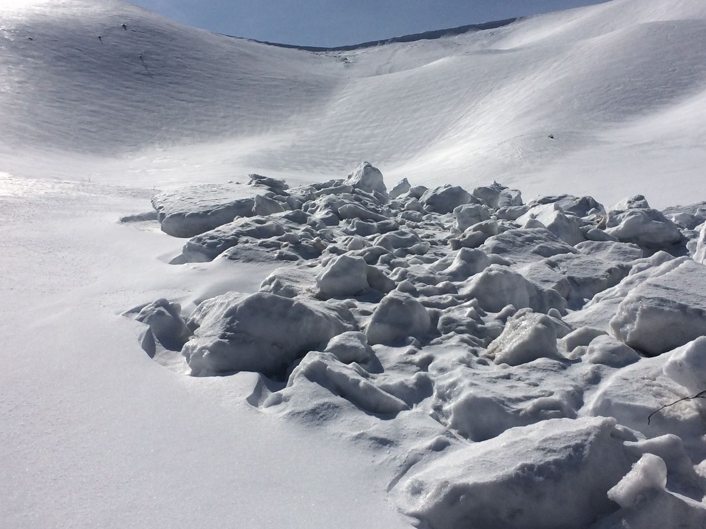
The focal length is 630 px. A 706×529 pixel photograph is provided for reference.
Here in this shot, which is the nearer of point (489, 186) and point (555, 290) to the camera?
point (555, 290)

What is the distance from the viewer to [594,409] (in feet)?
6.13

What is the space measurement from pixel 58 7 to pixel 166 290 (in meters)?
21.9

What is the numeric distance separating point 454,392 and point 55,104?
52.8ft

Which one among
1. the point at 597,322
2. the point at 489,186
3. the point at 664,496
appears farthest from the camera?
the point at 489,186

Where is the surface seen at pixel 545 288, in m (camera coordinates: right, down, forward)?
(0.95, 0.12, 3.04)

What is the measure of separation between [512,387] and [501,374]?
0.38 feet

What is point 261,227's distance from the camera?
4.22 meters

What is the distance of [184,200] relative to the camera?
5.43 metres

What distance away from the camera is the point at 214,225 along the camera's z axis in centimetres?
477

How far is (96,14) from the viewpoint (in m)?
21.6

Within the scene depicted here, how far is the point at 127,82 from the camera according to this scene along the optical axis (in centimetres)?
1829

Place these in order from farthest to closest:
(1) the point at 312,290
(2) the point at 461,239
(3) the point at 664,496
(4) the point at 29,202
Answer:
1. (4) the point at 29,202
2. (2) the point at 461,239
3. (1) the point at 312,290
4. (3) the point at 664,496

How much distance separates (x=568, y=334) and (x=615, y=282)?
1.03 meters

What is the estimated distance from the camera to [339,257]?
10.3ft

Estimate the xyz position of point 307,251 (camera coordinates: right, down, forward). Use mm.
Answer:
(-281, -76, 3944)

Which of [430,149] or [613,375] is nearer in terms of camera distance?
[613,375]

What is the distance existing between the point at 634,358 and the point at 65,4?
2410 centimetres

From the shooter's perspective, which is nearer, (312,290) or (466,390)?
(466,390)

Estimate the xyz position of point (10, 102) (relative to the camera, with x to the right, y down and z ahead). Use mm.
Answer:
(-7755, -3667, 14718)

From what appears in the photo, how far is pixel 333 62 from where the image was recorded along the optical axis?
93.1 ft

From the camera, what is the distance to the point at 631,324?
2.28 metres

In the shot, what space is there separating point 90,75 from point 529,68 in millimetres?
12483
